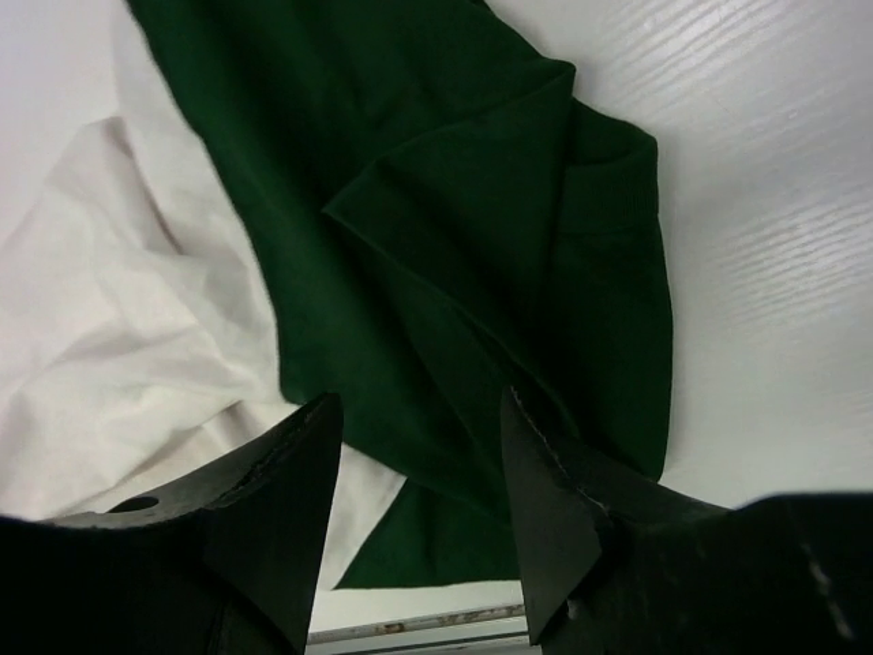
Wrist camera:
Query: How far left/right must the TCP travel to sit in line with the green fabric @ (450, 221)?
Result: My estimate is 1.0 cm to the right.
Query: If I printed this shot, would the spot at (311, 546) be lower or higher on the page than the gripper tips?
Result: In the shot, the spot at (311, 546) appears lower than the gripper tips.
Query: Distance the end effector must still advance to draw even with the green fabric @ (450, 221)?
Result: About 8.6 cm.
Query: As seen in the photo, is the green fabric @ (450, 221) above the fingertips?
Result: Yes.
